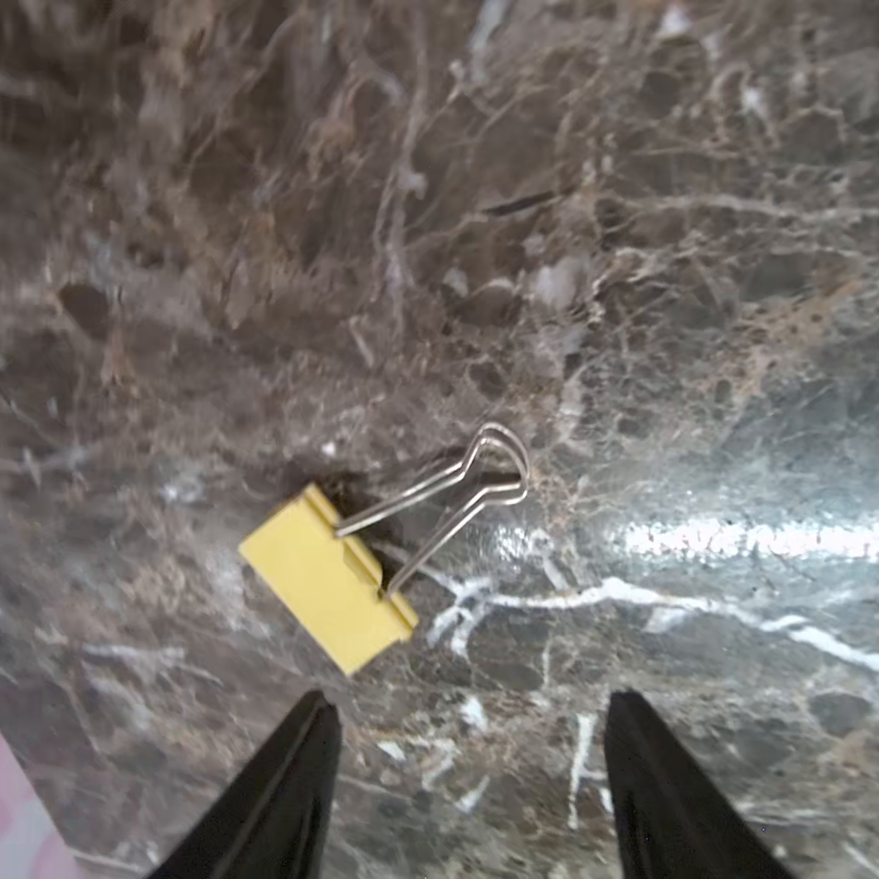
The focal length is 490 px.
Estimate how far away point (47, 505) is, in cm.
17.3
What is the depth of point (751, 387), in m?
0.118
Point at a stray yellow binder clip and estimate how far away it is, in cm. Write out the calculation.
Position in the image: (304, 551)
Edges: (294, 615), (511, 431)
Size in the image = sqrt((511 - 294)^2 + (615 - 431)^2) = 285 px
Real size: about 8.6 cm
Distance = focal length * real size / size in the image = 490 * 8.6 / 285 = 14.8 cm
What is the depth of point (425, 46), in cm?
10.6
